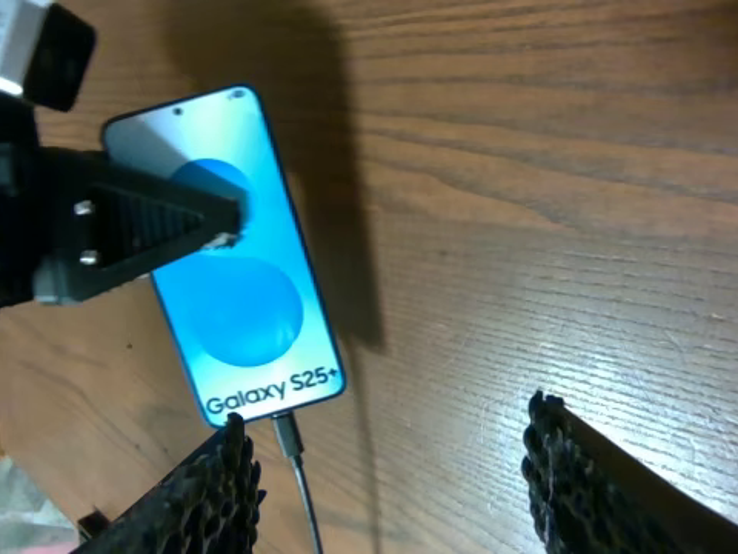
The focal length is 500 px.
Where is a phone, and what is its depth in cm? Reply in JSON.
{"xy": [240, 294], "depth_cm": 23.4}
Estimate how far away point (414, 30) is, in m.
0.229
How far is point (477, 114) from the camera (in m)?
0.216
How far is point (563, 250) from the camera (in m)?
0.202
